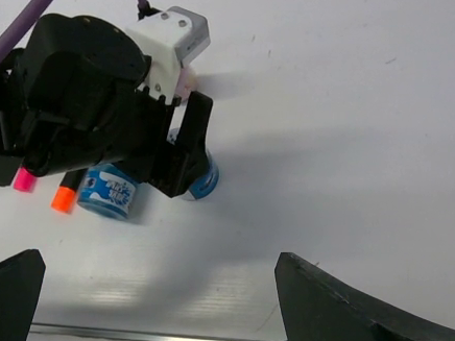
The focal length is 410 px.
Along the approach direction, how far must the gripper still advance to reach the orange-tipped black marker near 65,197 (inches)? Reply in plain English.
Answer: The axial distance from the jaws to the orange-tipped black marker near 65,197 is 11.4 inches.
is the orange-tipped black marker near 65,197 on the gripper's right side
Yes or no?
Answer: No.
